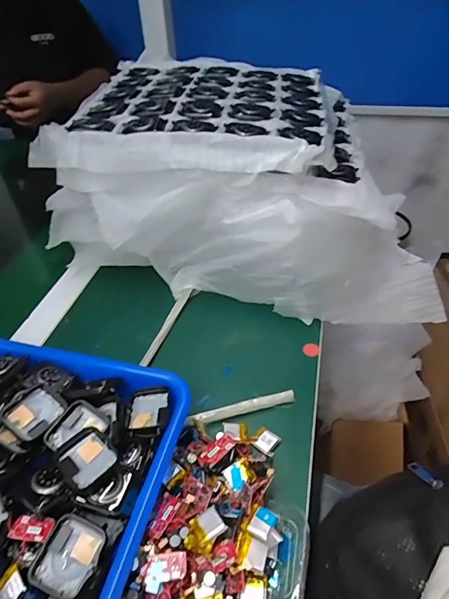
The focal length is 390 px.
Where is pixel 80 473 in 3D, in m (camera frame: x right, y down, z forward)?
(-0.102, 0.124, 0.280)

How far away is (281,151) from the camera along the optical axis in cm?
37.6

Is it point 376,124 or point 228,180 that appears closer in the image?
point 228,180

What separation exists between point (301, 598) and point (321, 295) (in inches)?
10.40

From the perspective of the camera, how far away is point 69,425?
1.026ft

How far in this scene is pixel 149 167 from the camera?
0.386 metres

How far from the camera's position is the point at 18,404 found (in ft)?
1.024

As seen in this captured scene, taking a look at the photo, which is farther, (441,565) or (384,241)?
(384,241)

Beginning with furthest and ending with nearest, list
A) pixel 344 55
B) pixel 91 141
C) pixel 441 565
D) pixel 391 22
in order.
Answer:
pixel 344 55
pixel 391 22
pixel 91 141
pixel 441 565

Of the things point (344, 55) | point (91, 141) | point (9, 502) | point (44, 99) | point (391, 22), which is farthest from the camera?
point (44, 99)

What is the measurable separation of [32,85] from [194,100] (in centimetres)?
72.2

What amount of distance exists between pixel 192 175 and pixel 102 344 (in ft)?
0.670

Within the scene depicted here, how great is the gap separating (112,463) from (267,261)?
24.4 cm

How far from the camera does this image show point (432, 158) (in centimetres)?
104.3

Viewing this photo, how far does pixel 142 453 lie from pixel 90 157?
281mm

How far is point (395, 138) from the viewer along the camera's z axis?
1.047 m

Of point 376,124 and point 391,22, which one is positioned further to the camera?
point 376,124

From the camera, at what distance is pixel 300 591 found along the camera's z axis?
258mm

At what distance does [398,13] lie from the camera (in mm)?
598

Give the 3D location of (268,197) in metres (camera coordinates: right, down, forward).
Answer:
(0.045, -0.104, 0.403)

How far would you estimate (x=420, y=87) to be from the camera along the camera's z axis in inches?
32.14

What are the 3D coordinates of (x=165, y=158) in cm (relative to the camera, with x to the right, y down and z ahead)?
(-5.7, -13.7, 38.2)

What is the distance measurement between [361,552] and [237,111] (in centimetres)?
45.2
